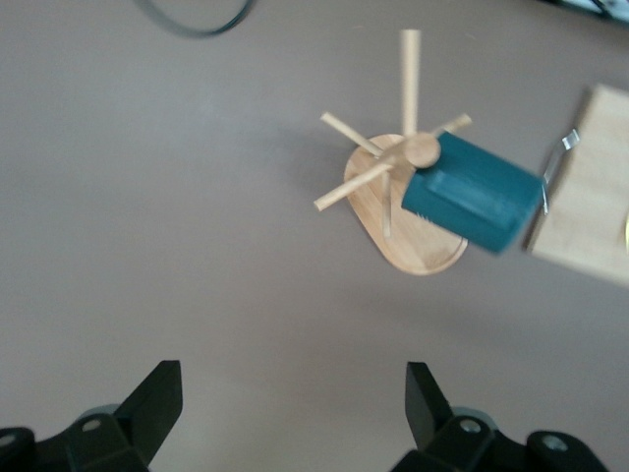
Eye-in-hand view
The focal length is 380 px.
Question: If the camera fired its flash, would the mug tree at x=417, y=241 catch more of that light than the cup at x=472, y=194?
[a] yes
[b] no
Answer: b

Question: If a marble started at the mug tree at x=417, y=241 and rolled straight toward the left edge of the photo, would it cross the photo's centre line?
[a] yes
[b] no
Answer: a

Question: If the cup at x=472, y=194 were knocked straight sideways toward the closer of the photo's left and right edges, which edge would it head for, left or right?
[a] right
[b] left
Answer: a

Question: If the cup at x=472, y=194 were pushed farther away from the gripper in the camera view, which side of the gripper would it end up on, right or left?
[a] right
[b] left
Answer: a

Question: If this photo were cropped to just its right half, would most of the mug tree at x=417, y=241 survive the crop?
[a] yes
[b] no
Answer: a

